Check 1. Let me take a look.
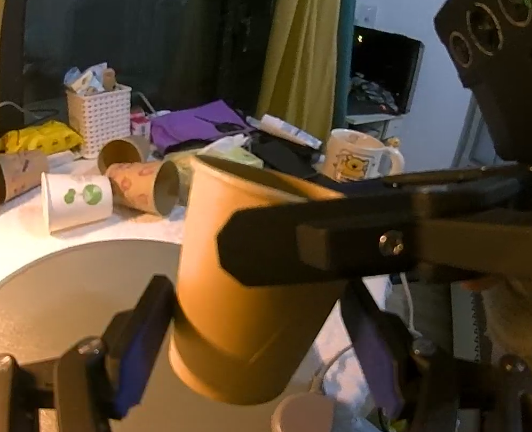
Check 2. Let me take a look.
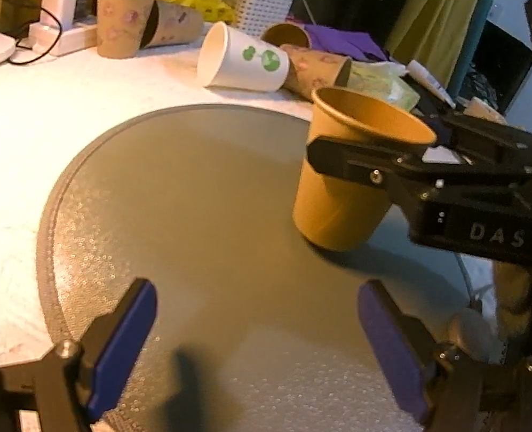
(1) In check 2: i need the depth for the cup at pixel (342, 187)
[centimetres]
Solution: Around 16.5 cm.
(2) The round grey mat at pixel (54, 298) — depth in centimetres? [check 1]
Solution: Around 24.7 cm.
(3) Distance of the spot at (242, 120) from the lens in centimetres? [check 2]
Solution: Around 28.9 cm.
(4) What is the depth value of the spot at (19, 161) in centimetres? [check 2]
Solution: Around 17.0 cm.
